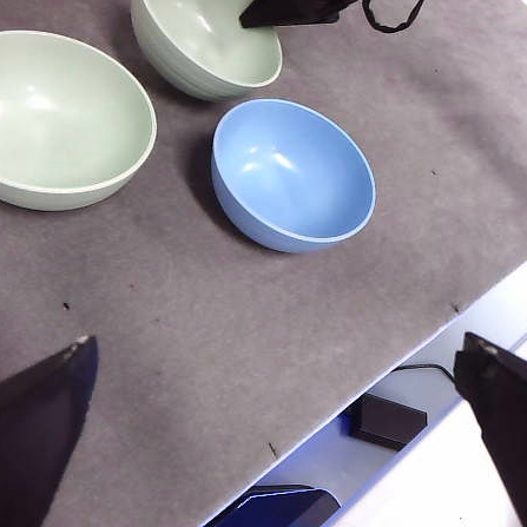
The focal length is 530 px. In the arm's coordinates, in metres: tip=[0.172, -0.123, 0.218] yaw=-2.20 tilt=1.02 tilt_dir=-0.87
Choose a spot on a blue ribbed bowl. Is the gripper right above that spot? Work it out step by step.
Blue ribbed bowl: at (291, 172)
Where the gripper would land: (137, 505)
Gap right in the image ≈ 0.093 m
Gap up in the image ≈ 0.273 m
Image right, in the arm's axes = (cos(yaw), sin(yaw)) = (cos(-2.20), sin(-2.20)) = (-0.589, -0.808)
Image up, in the arm's axes = (-sin(yaw), cos(yaw)) = (0.808, -0.589)
Move = gap right × image right + gap up × image up = 0.093 × (-0.589, -0.808) + 0.273 × (0.808, -0.589) = (0.166, -0.236) m
Goal = tip + move = (0.172, -0.123) + (0.166, -0.236) = (0.338, -0.359) m
Length of the move = √(0.166² + (-0.236)²) = 0.289 m
Lined up (within 0.02 m)? 0.289 ≥ 0.02, so no
